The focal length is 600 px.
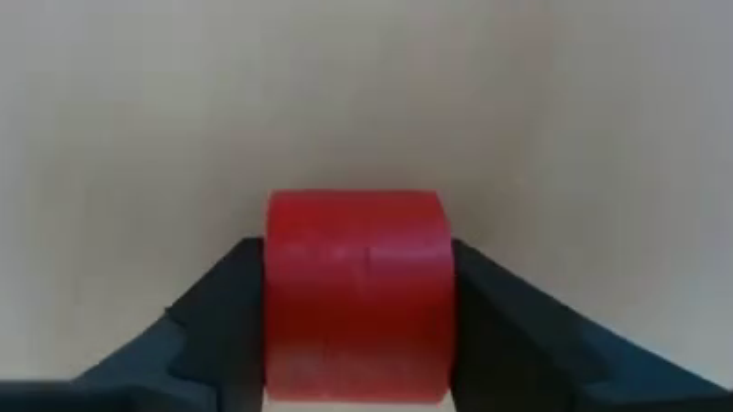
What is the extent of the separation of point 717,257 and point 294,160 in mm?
88

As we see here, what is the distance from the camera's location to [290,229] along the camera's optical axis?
0.307ft

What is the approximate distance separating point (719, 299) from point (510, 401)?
0.08 meters

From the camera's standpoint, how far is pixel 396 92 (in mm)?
120

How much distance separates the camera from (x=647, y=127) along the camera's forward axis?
4.86 inches

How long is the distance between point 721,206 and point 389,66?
7.2 cm

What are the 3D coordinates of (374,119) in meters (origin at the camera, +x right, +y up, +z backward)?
(0.001, 0.018, -0.121)

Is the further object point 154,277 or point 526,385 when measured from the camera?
point 154,277

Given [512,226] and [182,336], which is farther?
[512,226]

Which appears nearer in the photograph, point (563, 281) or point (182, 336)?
point (182, 336)

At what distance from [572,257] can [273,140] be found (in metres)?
0.07

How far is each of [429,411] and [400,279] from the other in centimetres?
5.4

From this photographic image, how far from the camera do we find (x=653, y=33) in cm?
12.0

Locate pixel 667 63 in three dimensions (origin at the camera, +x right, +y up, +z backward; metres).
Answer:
(0.058, 0.028, -0.121)

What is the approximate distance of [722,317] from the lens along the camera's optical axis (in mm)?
131

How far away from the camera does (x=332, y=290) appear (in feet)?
0.30

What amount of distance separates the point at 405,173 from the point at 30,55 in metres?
0.08

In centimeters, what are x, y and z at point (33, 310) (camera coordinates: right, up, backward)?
(-7.4, -2.4, -12.5)

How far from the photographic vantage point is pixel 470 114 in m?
0.12

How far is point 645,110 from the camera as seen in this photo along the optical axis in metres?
0.12

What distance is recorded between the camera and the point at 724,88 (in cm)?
12.2
